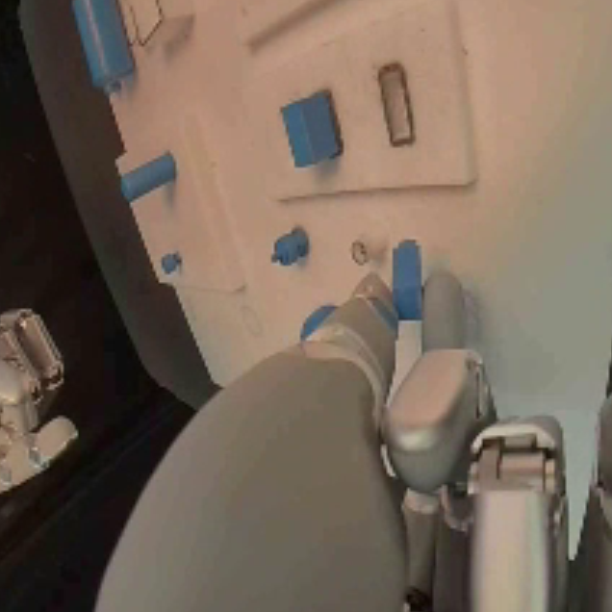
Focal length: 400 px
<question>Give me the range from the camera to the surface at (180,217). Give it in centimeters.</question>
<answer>roughly 30.0 centimeters</answer>
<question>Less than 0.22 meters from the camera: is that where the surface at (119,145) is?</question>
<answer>no</answer>
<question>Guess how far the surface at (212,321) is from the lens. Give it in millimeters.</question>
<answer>roughly 368 millimeters</answer>
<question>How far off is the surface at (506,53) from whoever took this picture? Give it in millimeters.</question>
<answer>roughly 110 millimeters</answer>
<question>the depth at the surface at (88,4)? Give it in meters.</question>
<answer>roughly 0.243 meters</answer>
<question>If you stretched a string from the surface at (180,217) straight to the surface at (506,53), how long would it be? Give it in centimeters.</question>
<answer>roughly 24.9 centimeters</answer>
